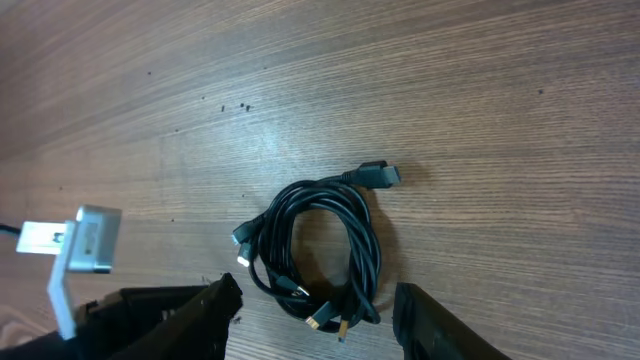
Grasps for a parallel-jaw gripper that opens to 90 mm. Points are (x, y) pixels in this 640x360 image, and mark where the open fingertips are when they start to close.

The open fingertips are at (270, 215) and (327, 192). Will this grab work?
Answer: No

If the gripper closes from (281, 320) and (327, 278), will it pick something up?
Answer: Yes

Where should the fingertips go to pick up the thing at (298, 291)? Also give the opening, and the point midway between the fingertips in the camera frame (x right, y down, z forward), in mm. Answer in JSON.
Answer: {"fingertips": [[289, 174], [309, 232]], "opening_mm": 56, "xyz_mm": [-16, 22, 300]}

